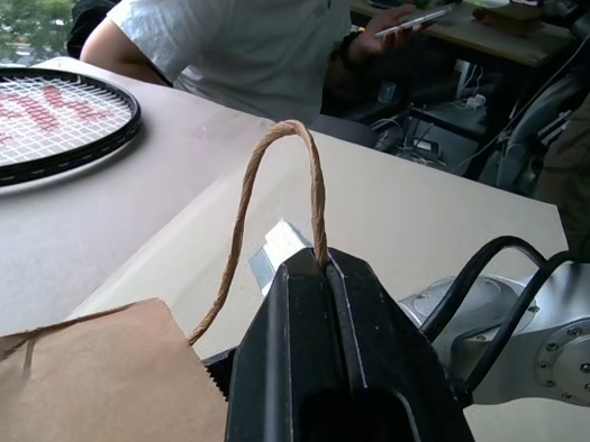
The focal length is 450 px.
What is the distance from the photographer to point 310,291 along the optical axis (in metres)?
0.075

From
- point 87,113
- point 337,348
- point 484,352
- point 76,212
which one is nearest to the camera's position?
point 337,348

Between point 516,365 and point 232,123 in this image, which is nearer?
point 516,365

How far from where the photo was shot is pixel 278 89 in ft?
2.823

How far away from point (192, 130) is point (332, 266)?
1.570 feet

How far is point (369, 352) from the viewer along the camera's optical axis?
0.063 meters

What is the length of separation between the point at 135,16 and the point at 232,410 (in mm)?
740

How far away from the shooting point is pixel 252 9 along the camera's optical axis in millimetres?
758

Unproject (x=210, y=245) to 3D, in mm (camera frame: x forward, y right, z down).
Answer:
(371, -71, 21)

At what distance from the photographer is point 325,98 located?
98.5 centimetres

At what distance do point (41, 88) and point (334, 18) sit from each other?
591mm

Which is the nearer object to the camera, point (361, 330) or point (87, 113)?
point (361, 330)

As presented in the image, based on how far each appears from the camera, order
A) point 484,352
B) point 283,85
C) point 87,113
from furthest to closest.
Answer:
point 283,85
point 87,113
point 484,352

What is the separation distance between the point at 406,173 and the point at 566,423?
0.323 metres

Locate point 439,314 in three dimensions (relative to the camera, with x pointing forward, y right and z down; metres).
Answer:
(0.162, 0.053, 0.035)

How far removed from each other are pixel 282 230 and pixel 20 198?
33.3cm

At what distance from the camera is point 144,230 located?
1.213ft

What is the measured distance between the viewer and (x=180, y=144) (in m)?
0.501

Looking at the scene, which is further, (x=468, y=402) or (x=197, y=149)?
(x=197, y=149)

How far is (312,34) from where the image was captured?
0.874 meters

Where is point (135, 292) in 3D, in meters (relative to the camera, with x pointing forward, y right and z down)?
(0.313, -0.115, 0.051)

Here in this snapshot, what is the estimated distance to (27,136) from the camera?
428mm

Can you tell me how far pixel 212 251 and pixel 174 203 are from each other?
2.92 inches
